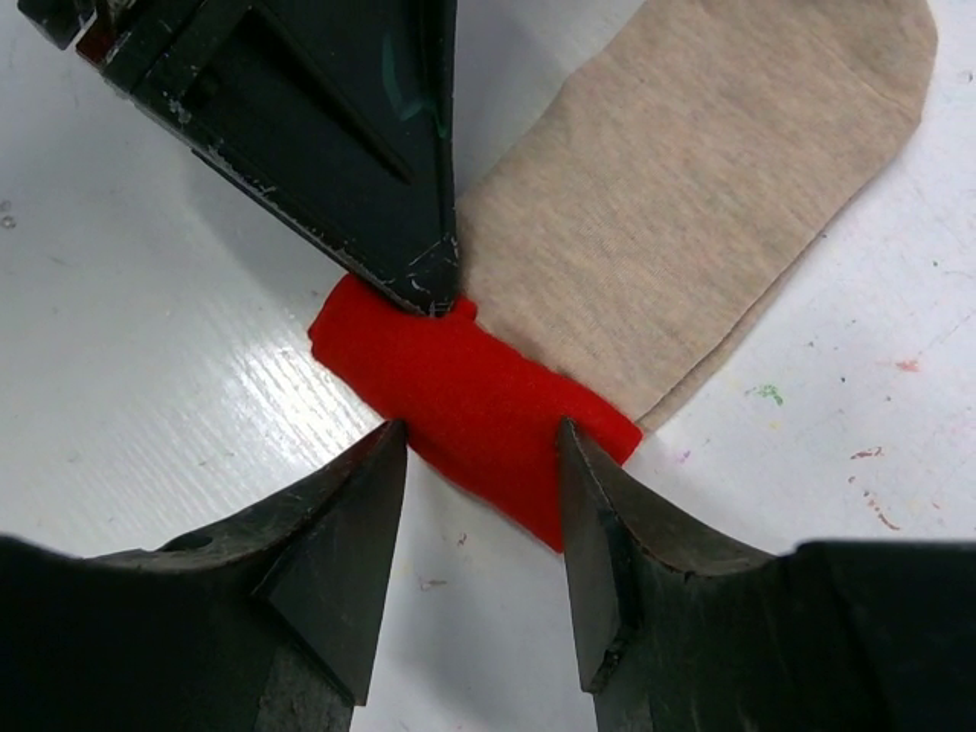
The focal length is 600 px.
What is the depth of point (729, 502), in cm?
16.3
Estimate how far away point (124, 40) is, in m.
0.087
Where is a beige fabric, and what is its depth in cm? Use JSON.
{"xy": [632, 235], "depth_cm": 16.7}
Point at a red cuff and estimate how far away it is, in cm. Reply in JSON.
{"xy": [482, 410], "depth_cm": 15.3}
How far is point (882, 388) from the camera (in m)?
0.164
